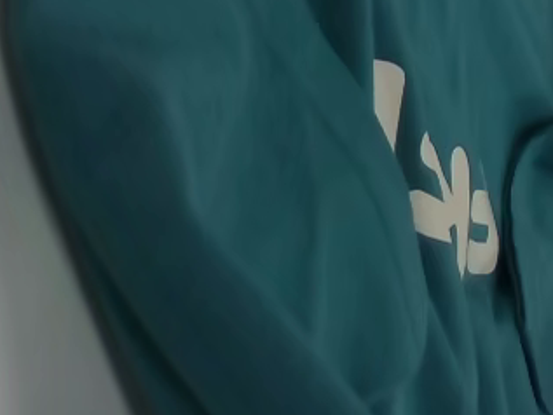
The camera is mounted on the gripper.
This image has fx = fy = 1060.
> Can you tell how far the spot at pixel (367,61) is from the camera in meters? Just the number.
0.295
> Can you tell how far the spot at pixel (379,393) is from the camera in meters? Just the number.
0.280
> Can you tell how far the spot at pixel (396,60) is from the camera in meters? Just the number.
0.334
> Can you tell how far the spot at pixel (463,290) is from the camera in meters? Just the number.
0.369
